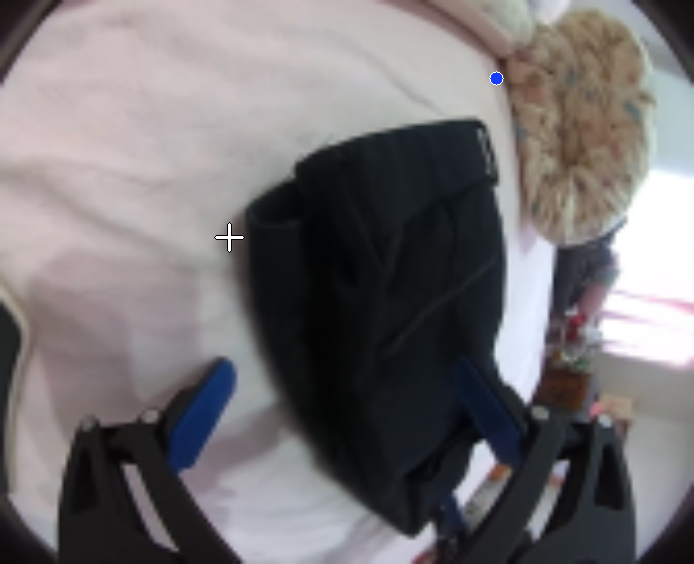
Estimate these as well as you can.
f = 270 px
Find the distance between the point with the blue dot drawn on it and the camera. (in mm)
~290 mm.
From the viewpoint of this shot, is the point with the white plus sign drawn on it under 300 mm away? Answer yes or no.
Yes.
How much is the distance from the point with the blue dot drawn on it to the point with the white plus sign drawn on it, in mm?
~469 mm.
